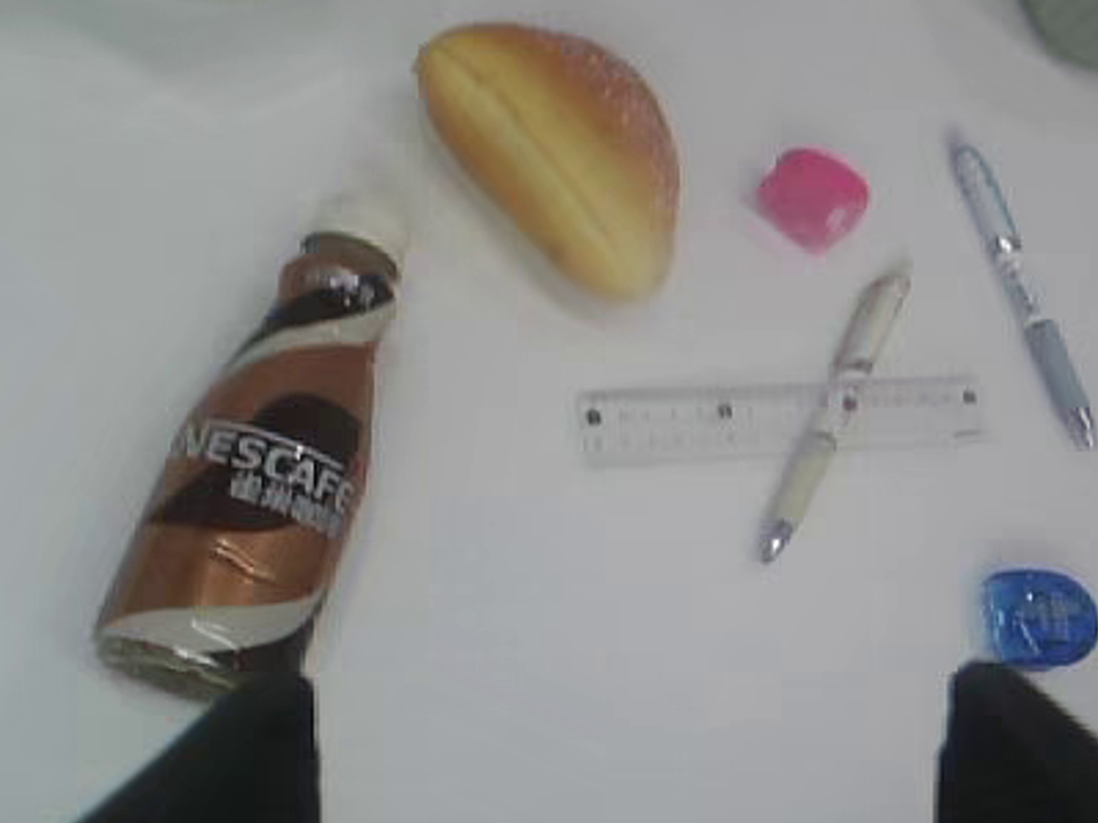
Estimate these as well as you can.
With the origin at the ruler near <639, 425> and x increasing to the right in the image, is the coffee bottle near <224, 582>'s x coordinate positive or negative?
Negative.
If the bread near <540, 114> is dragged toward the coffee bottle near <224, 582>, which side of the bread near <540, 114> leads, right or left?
Left.
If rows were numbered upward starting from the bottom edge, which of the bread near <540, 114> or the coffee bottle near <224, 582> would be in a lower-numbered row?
The coffee bottle.
